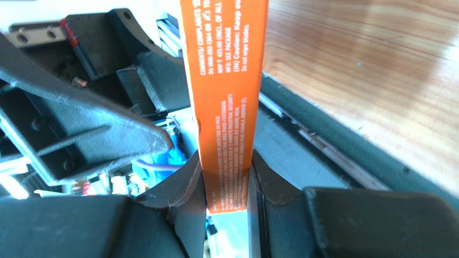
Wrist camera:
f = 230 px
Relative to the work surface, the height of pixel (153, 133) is 4 inches.
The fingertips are 3 inches off the work surface.
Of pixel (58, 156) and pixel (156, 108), pixel (156, 108) is lower.
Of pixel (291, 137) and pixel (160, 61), pixel (291, 137) is lower.
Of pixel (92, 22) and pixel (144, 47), pixel (144, 47) is lower.
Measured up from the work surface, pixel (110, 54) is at 5 inches.
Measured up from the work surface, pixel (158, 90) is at 3 inches.
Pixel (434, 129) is 0 inches above the work surface.
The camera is 4 inches above the work surface.
